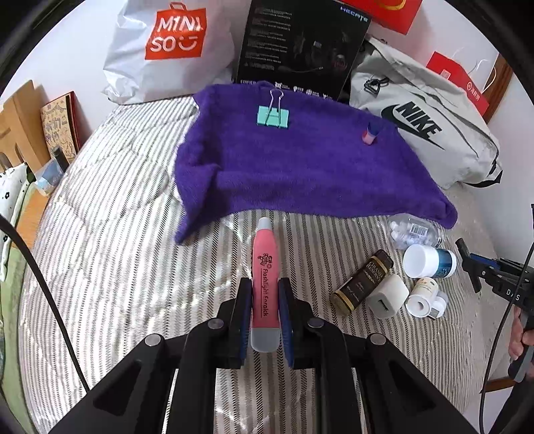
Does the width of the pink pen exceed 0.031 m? no
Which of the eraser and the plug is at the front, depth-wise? the plug
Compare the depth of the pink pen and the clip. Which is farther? the clip
